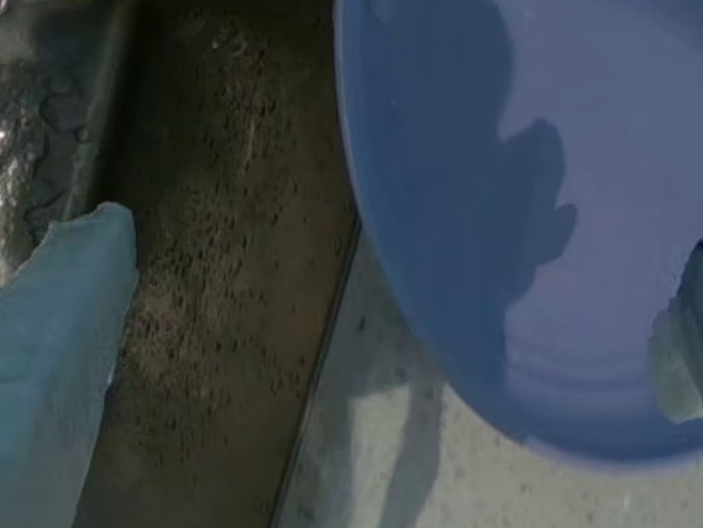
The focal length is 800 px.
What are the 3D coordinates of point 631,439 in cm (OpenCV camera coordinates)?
(7.0, 4.4, 19.8)

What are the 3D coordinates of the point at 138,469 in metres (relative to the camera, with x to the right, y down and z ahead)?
(-0.073, 0.070, 0.267)

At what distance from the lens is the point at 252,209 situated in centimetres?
23.2

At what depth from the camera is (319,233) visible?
201 millimetres

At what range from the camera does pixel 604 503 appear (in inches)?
9.26

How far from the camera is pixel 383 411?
194 millimetres

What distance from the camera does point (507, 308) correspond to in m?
0.19

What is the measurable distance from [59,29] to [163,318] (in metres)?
0.15

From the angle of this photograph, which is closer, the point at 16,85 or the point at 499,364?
the point at 499,364

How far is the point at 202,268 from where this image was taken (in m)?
0.25

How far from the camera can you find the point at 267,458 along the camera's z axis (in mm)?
202

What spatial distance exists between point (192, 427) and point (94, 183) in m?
0.16

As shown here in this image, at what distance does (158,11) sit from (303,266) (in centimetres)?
17.3

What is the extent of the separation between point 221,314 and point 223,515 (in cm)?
5.8

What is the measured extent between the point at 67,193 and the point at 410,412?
224 millimetres

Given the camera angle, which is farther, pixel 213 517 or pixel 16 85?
pixel 16 85

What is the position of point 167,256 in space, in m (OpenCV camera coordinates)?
(-0.065, -0.003, 0.282)

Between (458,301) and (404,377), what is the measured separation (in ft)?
0.09

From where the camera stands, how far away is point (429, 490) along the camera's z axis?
203mm

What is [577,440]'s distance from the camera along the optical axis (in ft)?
0.62
